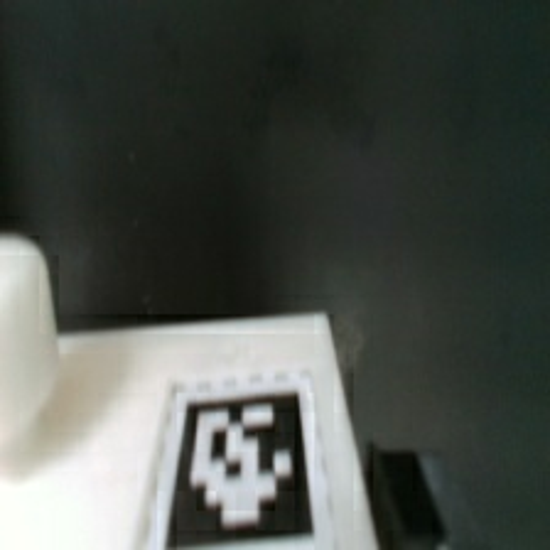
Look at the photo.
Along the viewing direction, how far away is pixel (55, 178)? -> 0.126 metres
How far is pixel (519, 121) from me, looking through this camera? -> 0.130 metres
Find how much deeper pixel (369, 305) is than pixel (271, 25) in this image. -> 0.023 metres
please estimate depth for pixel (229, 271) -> 0.136 metres
